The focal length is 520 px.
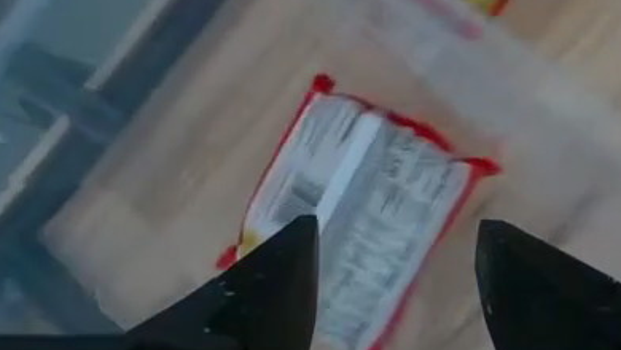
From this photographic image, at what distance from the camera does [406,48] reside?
300mm

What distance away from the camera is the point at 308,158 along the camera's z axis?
0.281 metres

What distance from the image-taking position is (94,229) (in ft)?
1.160

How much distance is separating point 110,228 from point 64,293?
53 mm

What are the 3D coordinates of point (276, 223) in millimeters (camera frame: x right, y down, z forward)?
(-18, 26, 285)

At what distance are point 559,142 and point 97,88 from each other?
0.277 meters

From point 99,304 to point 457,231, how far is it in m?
0.236

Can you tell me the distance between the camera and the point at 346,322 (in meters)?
0.280

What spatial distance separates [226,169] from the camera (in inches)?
12.97

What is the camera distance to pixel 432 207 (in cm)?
26.3

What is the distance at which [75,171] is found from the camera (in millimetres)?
353

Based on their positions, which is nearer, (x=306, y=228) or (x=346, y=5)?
(x=306, y=228)

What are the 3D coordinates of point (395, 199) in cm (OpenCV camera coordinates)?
(4.5, 1.3, 26.9)

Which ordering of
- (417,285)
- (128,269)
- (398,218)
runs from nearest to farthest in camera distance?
(398,218), (417,285), (128,269)

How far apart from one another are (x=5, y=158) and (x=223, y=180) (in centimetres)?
14.5

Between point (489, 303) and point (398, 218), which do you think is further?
point (398, 218)

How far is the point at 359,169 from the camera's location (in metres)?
0.271

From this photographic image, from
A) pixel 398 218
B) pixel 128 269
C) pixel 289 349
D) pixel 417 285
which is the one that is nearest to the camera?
pixel 289 349

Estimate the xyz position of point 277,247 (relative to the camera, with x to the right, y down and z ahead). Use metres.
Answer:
(-0.005, 0.012, 0.089)

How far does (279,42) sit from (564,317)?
277mm

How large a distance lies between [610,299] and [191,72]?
30.4 centimetres

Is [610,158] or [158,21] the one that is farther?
[158,21]

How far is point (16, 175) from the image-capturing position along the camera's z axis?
0.352 metres
